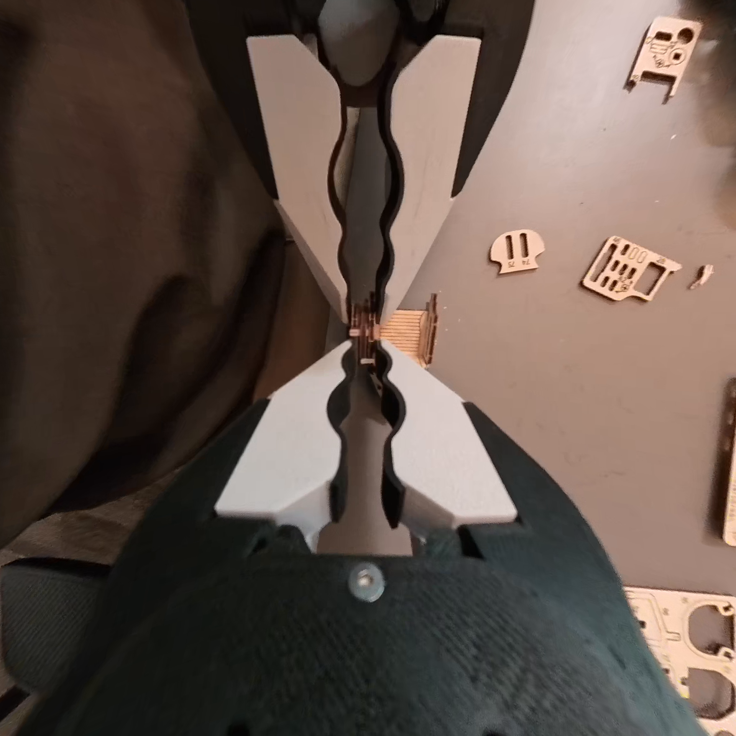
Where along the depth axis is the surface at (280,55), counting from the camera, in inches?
About 3.4 inches
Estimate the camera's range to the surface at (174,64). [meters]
About 0.178 meters
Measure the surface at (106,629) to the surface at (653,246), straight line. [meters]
About 0.244 meters
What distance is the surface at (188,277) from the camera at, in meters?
About 0.185 meters
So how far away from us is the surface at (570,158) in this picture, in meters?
About 0.164 meters
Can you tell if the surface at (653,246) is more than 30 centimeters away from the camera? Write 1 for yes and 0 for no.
0
